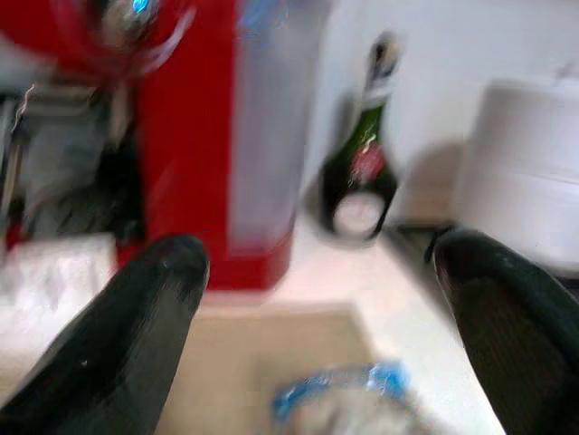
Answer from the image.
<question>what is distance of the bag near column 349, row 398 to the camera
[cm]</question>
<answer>26.0cm.</answer>
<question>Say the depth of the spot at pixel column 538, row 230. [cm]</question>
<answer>36.6cm.</answer>
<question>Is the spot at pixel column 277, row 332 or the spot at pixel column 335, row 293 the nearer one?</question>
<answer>The spot at pixel column 277, row 332.</answer>
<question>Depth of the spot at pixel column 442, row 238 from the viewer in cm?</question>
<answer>10.1cm.</answer>
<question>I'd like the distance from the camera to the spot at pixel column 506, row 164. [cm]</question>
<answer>38.5cm.</answer>
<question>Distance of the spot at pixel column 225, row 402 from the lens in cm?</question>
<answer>24.8cm.</answer>
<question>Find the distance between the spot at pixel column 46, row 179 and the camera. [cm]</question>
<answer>31.0cm.</answer>
